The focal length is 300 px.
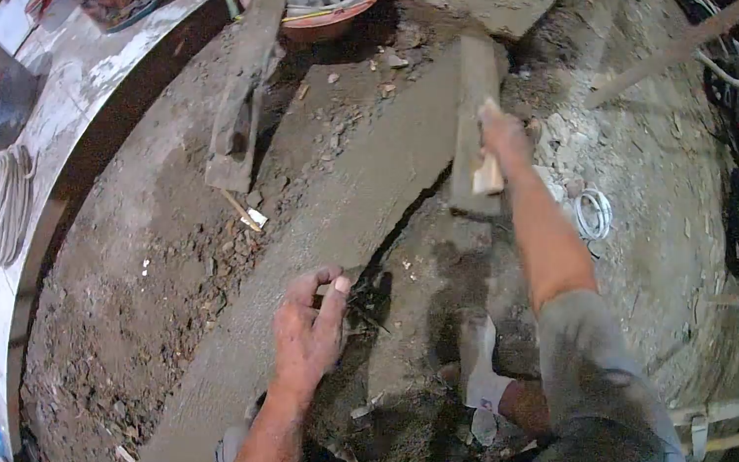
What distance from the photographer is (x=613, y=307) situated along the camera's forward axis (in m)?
0.701

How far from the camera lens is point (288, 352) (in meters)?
0.263

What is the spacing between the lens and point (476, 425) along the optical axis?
602 millimetres

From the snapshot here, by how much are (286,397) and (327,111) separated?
56.8cm

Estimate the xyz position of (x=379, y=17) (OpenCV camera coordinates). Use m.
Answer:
(0.022, -0.559, 0.649)

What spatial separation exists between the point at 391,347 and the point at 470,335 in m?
0.166

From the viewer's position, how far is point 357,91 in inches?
25.27

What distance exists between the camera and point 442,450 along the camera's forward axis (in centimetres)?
58.8

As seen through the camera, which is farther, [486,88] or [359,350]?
[359,350]

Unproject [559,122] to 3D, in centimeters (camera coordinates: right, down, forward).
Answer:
(50.8, -30.2, 66.6)

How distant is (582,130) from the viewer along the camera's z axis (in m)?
0.721

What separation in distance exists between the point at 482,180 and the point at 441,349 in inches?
14.40

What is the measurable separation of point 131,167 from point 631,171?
151.1 cm

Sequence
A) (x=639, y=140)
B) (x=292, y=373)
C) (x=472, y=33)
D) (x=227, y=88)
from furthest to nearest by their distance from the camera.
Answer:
(x=639, y=140) → (x=472, y=33) → (x=227, y=88) → (x=292, y=373)

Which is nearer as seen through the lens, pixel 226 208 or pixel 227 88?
pixel 227 88

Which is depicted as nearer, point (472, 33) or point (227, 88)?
point (227, 88)

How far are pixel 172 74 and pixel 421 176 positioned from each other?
67.5 centimetres

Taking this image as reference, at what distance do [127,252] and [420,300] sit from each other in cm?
68.3

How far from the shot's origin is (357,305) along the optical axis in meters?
0.599

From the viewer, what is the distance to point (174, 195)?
0.564 metres

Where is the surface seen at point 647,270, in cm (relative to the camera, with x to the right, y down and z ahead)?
(100.9, 12.3, 74.2)

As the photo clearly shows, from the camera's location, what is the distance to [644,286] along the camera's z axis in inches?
29.01

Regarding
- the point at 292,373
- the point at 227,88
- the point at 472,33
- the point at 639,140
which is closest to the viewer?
the point at 292,373
